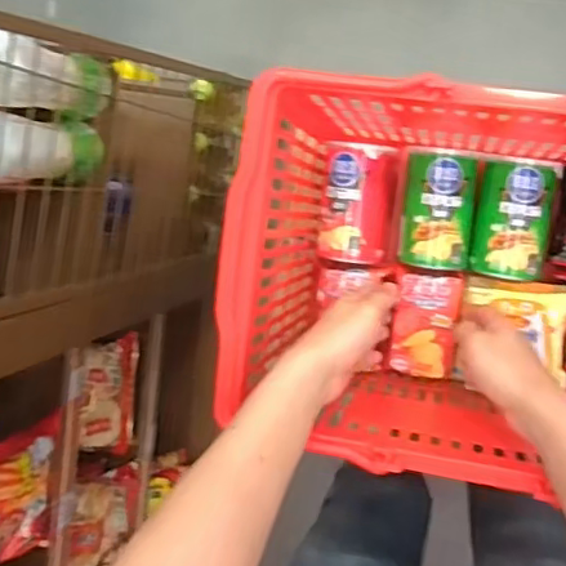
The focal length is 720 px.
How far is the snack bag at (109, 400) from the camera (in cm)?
108.3
